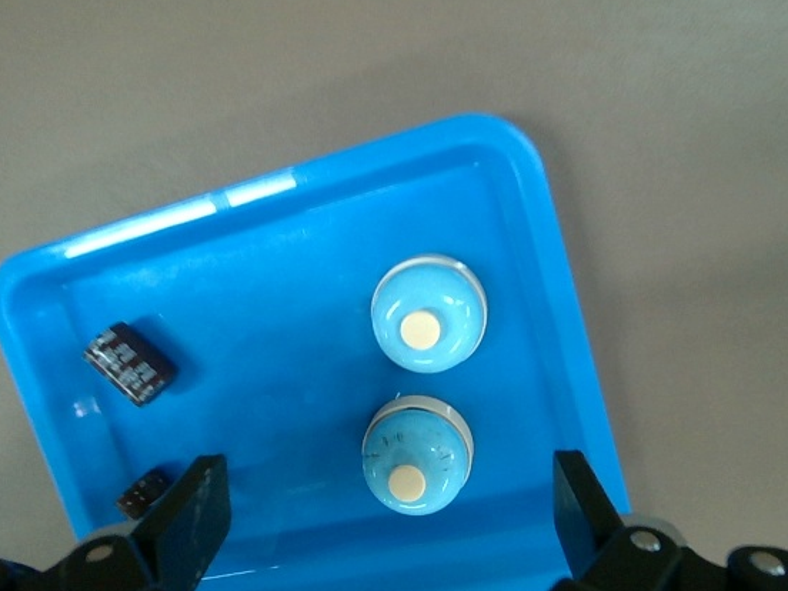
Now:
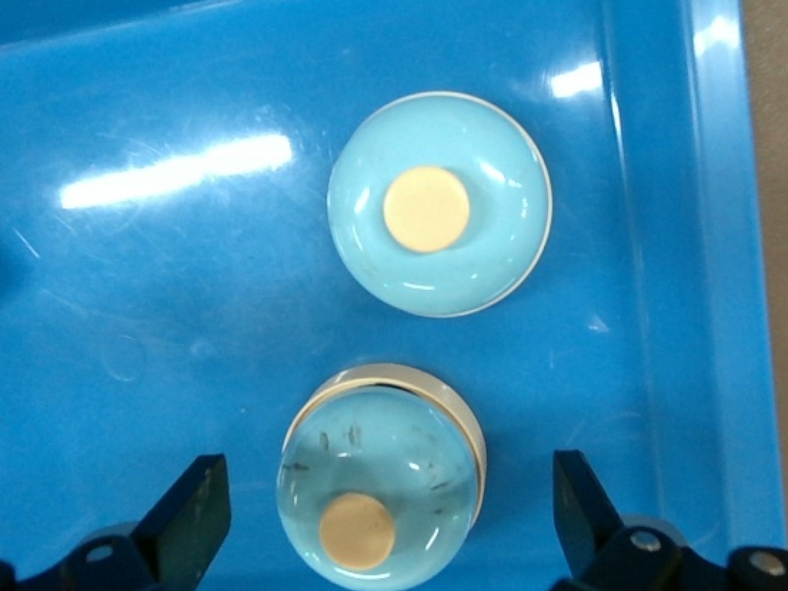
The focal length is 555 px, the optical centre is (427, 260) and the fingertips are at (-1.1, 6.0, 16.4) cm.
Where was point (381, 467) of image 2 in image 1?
[415, 451]
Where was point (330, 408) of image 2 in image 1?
[385, 424]
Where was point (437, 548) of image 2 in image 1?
[448, 488]
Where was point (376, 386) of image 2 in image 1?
[407, 409]
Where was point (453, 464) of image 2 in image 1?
[450, 445]
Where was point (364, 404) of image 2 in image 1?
[403, 420]
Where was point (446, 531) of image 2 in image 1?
[451, 479]
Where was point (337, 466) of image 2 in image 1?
[393, 453]
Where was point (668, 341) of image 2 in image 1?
[550, 369]
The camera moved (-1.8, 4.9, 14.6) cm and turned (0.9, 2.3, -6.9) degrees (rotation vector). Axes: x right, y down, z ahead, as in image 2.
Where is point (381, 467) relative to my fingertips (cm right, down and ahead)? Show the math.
In image 1: (415, 451)
Lens distortion: small, but the parallax is too slight for a reliable depth
Estimated depth ≈ 14.3 cm
Right of the camera = (x - centre x) × depth / focal length = (381 - 427) × 14.3 / 555 = -1.2 cm
Down from the camera = (y - centre y) × depth / focal length = (467 - 260) × 14.3 / 555 = 5.3 cm
Offset = (right, down, depth) - fingertips = (-1.2, 5.3, 14.3) - (-1.1, 6.0, 16.4) = (-0.1, -0.7, -2.1) cm
Between the fingers? yes
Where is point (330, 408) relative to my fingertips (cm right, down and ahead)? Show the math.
In image 1: (385, 424)
Lens distortion: small
Without the rotation = (385, 424) rotated by (-0.9, -2.3, 6.9) degrees = (342, 427)
Shift in y = 427 - 408 = 19 px
Pixels from centre = 427 - 260 = 167 px
Depth = (focal length × move down - pixels from centre × move ahead) / shift = (555 × 4.9 - 167 × 14.6) / 19 = (2719.5 - 2438.2) / 19 = 281.3 / 19 = 14.8 cm
Right of the camera = (x - centre x) × depth / focal length = (330 - 427) × 14.8 / 555 = -2.6 cm
Down from the camera = (y - centre y) × depth / focal length = (408 - 260) × 14.8 / 555 = 3.9 cm
Offset = (right, down, depth) - fingertips = (-2.6, 3.9, 14.8) - (-1.1, 6.0, 16.4) = (-1.5, -2.1, -1.6) cm
Between the fingers? no
